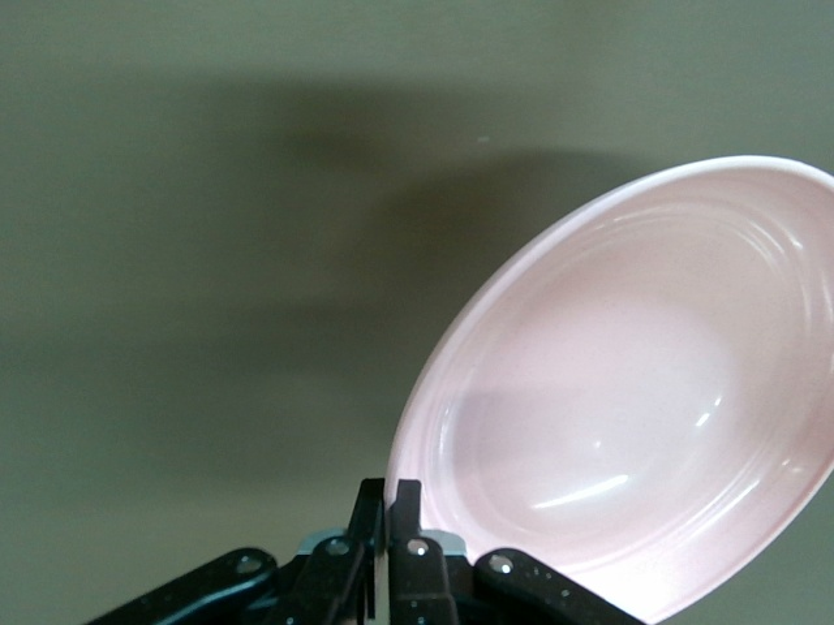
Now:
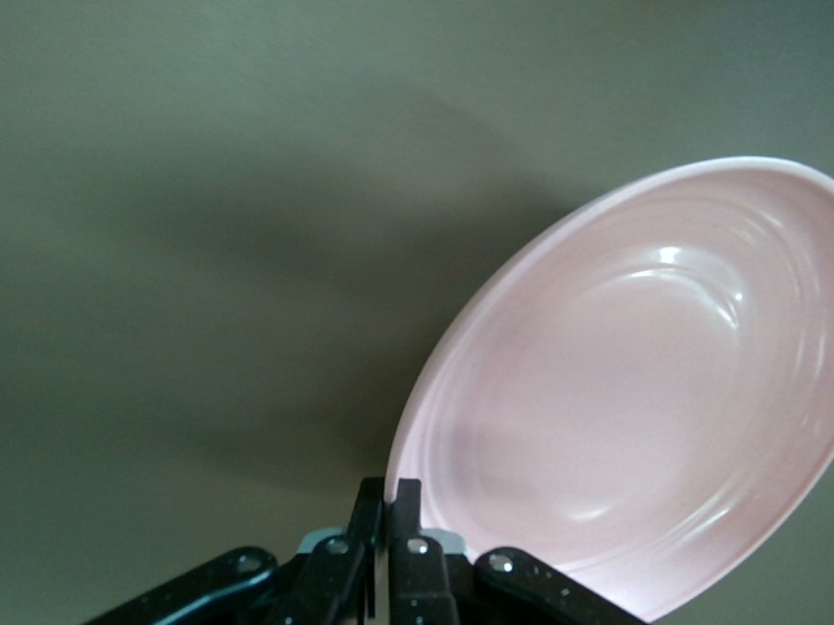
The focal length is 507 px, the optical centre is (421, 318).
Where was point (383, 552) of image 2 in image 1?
on the gripper
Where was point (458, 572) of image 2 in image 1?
on the gripper
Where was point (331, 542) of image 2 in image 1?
on the gripper
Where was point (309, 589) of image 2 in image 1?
on the gripper
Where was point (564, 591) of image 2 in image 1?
on the gripper
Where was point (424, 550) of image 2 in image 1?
on the gripper
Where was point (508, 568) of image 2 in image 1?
on the gripper
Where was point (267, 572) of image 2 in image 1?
on the gripper
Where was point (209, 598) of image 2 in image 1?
on the gripper
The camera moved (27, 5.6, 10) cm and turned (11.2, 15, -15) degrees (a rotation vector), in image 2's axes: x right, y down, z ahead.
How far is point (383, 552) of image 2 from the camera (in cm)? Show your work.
Same point in image 1: it moves with the camera, so can't triangulate
Depth by eye ≈ 14.9 cm
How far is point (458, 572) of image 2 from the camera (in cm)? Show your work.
Same point in image 1: it moves with the camera, so can't triangulate
Depth by eye ≈ 11.5 cm
